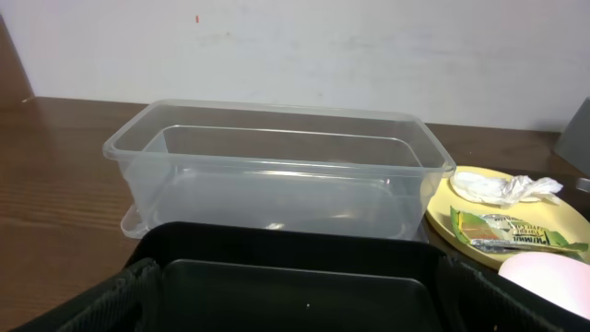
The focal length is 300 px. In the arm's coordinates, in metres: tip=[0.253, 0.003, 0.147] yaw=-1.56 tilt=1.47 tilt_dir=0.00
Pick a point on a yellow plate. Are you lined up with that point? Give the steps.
Yellow plate: at (558, 218)
Where the gripper would land if lowered straight down: below the picture
Offset right in the picture ≈ 0.332 m
Offset up in the picture ≈ 0.210 m
Picture right, in the arm's axes = (cos(yaw), sin(yaw)) = (cos(-1.56), sin(-1.56)) = (0.011, -1.000)
Picture up, in the arm's axes = (-sin(yaw), cos(yaw)) = (1.000, 0.011)
Move = offset right * picture right + offset up * picture up = 0.332 * (0.011, -1.000) + 0.210 * (1.000, 0.011) = (0.214, -0.330) m
Goal = tip + move = (0.253, 0.003) + (0.214, -0.330) = (0.467, -0.327) m
Length of the move = sqrt(0.214^2 + (-0.330)^2) = 0.393 m
Lined up (within 0.02 m)? 0.393 >= 0.02, so no
